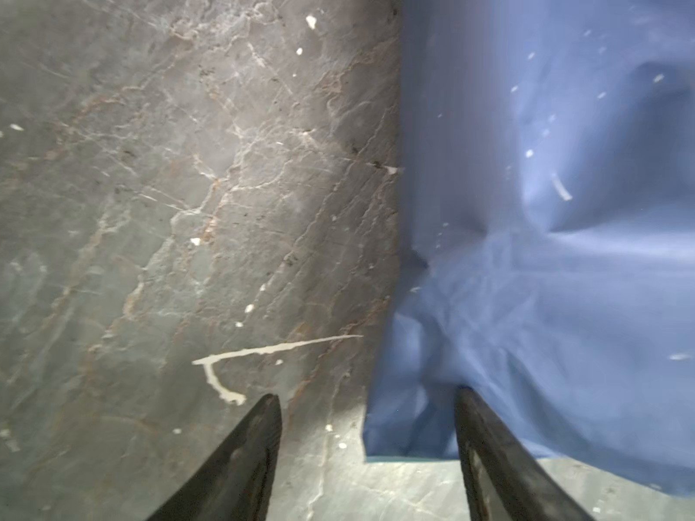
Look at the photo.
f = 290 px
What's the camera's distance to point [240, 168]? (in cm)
13.3 centimeters
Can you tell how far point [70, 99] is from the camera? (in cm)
12.5 centimeters
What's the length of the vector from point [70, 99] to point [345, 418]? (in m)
0.170 meters
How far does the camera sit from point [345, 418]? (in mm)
133 millimeters
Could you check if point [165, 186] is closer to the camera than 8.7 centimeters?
no
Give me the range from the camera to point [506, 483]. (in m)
0.064 meters
